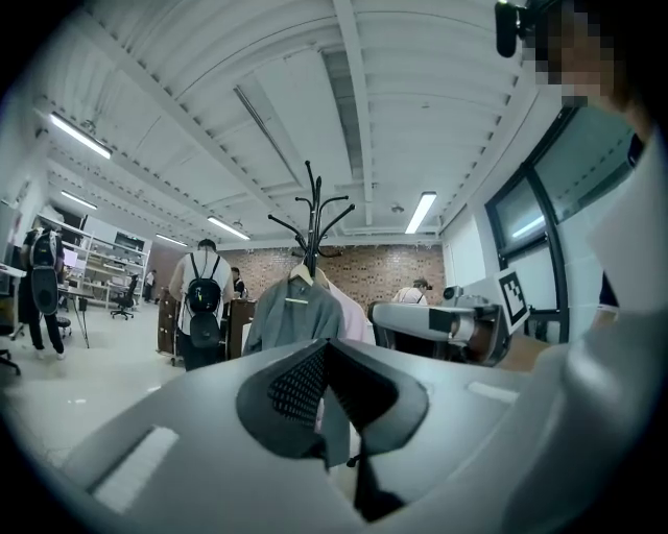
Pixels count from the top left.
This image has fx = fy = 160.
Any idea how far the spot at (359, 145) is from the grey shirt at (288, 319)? About 200 centimetres
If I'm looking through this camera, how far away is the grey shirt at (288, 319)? About 54 centimetres
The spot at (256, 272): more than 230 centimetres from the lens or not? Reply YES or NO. YES
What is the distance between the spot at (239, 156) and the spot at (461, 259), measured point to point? About 394 centimetres
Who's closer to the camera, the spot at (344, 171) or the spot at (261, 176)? The spot at (344, 171)
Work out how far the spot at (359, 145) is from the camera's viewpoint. About 160 centimetres
